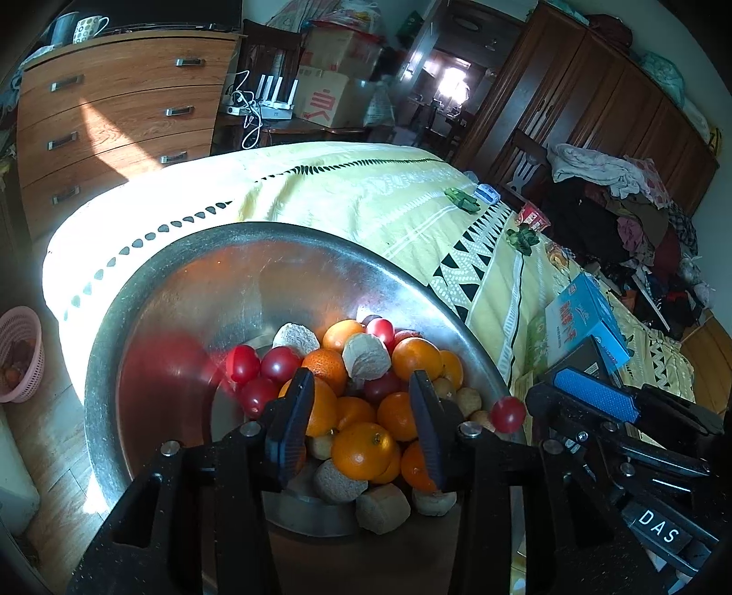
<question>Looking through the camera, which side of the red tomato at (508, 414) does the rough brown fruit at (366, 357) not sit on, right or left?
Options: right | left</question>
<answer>right</answer>
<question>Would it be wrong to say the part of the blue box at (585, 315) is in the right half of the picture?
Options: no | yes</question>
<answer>no</answer>
